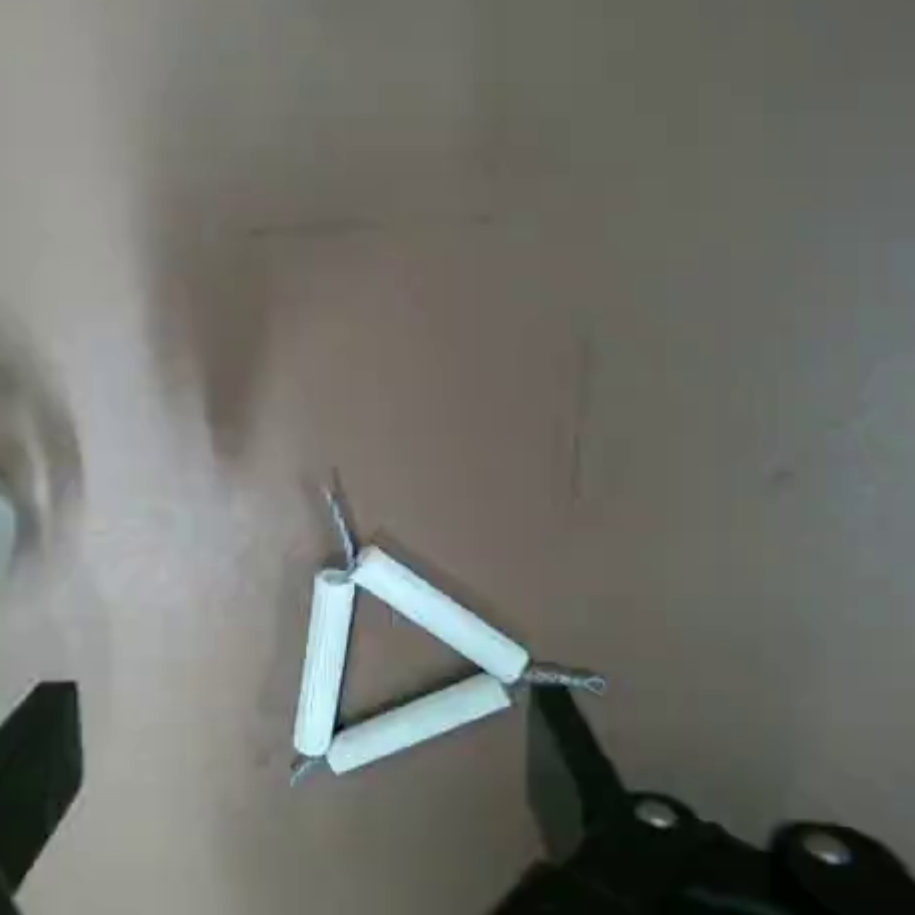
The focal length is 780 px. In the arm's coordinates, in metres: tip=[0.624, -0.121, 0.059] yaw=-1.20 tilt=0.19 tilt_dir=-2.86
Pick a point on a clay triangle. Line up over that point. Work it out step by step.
Clay triangle: pixel (421, 723)
Where the gripper would land: (327, 555)
Gap right in the image ≈ 0.027 m
Gap up in the image ≈ -0.052 m
Image right, in the arm's axes = (cos(yaw), sin(yaw)) = (cos(-1.20), sin(-1.20)) = (0.362, -0.932)
Image up, in the arm's axes = (-sin(yaw), cos(yaw)) = (0.932, 0.362)
Move = gap right × image right + gap up × image up = 0.027 × (0.362, -0.932) + (-0.052) × (0.932, 0.362) = (-0.039, -0.044) m
Goal = tip + move = (0.624, -0.121) + (-0.039, -0.044) = (0.585, -0.165) m
Length of the move = √((-0.039)² + (-0.044)²) = 0.059 m
Already lined up (within 0.02 m)? 0.059 ≥ 0.02, so no
